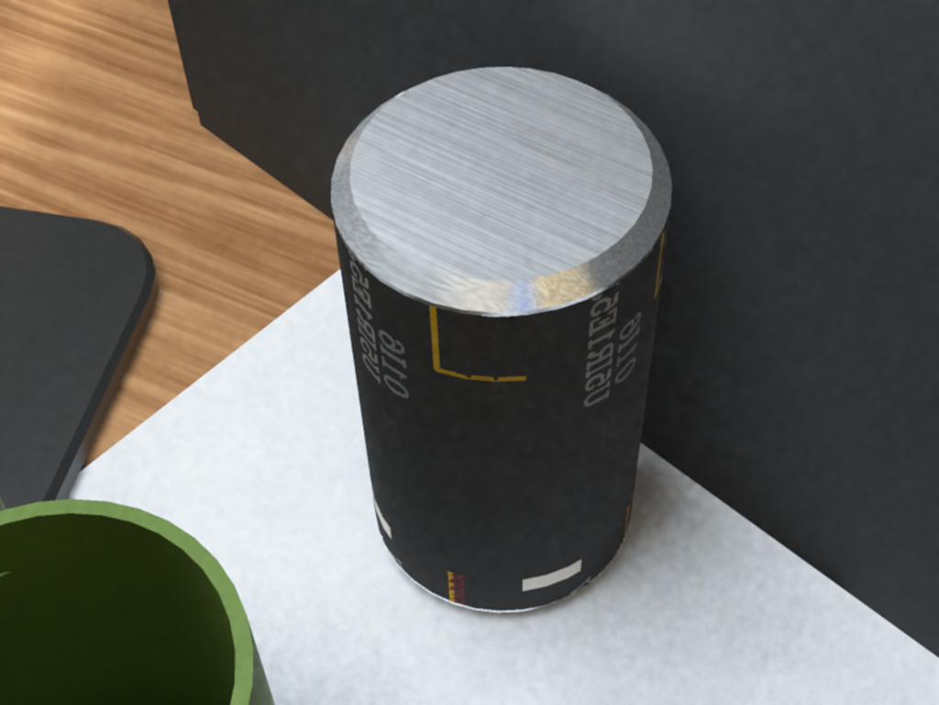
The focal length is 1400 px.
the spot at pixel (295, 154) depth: 42 centimeters
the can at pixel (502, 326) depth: 25 centimeters
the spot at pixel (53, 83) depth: 47 centimeters
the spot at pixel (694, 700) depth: 33 centimeters
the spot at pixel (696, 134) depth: 28 centimeters
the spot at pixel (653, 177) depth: 26 centimeters
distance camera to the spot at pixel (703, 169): 29 centimeters
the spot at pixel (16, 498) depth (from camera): 36 centimeters
